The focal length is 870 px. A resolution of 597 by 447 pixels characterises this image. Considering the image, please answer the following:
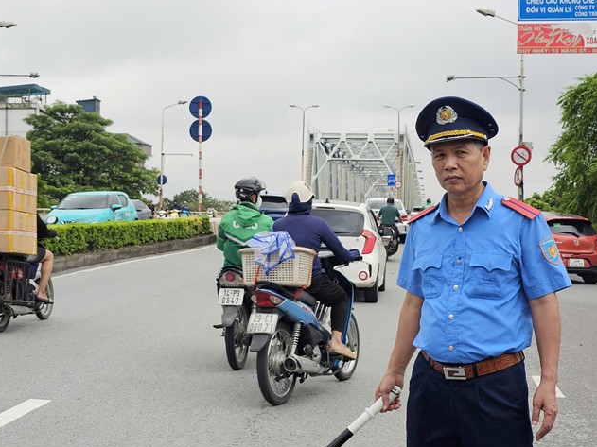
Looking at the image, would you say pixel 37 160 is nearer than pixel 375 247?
No

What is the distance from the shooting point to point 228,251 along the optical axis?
759 centimetres

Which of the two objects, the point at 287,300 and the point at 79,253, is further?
the point at 79,253

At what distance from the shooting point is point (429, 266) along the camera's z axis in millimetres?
3020

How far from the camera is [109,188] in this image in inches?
2114

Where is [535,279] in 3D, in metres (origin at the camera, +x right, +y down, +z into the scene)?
(0.79, 0.18, 2.91)

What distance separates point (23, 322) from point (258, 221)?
161 inches

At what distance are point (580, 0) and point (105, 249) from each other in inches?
459

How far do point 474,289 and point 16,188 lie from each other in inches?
298

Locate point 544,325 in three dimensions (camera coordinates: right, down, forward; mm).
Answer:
(818, 340, 2925)

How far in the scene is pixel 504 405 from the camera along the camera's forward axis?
284 centimetres

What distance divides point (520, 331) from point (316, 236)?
3855 millimetres

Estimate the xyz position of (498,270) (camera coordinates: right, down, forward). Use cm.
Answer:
(66, 16, 290)

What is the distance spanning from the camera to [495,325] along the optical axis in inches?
113

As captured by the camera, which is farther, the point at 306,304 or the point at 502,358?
the point at 306,304

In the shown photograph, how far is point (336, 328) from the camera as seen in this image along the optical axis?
6.87 meters

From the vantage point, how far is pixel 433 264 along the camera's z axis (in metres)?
3.01

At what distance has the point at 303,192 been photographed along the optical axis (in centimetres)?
689

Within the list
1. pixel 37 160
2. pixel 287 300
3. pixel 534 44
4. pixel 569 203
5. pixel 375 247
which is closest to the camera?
pixel 287 300

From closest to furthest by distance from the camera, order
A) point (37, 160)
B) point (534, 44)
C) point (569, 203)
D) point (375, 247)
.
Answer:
1. point (375, 247)
2. point (534, 44)
3. point (569, 203)
4. point (37, 160)

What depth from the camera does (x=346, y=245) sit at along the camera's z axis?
1309 cm

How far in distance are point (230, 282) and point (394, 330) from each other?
3433mm

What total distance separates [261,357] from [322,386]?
3.53 feet
